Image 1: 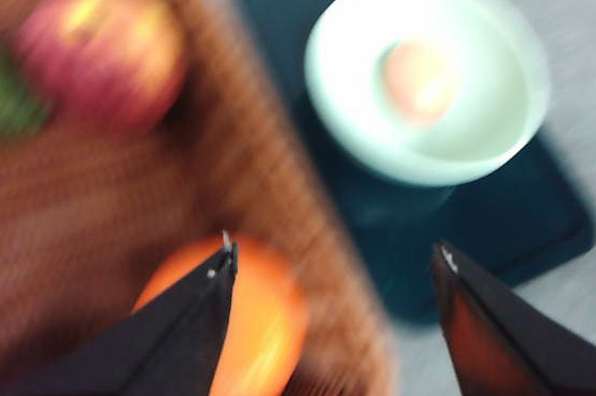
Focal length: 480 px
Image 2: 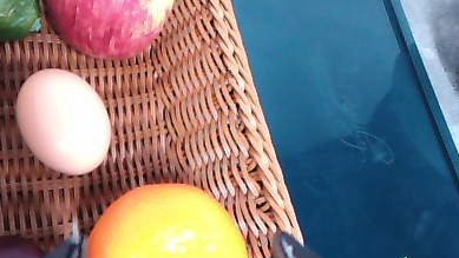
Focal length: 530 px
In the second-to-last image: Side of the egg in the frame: right.
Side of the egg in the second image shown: left.
